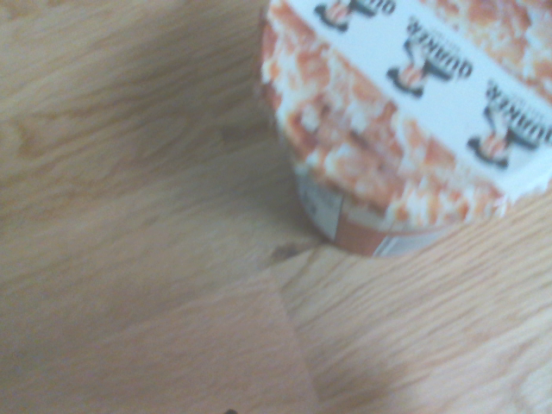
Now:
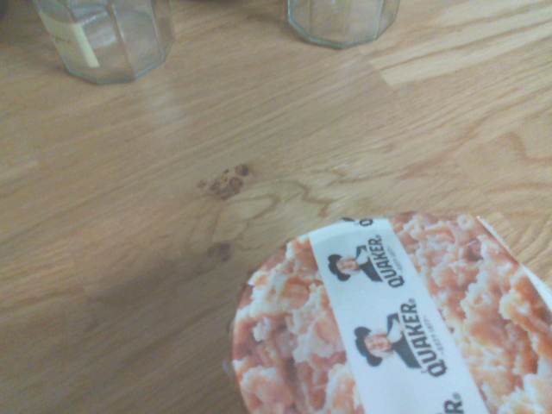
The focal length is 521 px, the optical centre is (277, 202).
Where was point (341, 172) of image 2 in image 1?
out of view
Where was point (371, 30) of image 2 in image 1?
out of view
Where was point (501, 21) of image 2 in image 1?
out of view
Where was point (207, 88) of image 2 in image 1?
out of view
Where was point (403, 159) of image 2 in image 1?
out of view
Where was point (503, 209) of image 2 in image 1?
out of view
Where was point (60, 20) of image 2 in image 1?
out of view
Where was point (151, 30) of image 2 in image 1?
out of view
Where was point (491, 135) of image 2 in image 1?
out of view
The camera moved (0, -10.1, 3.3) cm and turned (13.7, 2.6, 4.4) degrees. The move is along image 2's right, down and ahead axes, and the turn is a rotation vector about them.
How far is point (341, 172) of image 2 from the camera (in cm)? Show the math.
Match in image 1: out of view, so can't triangulate
Estimated depth ≈ 31.3 cm
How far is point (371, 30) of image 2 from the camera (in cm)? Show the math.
Match in image 1: out of view, so can't triangulate
Estimated depth ≈ 37.8 cm
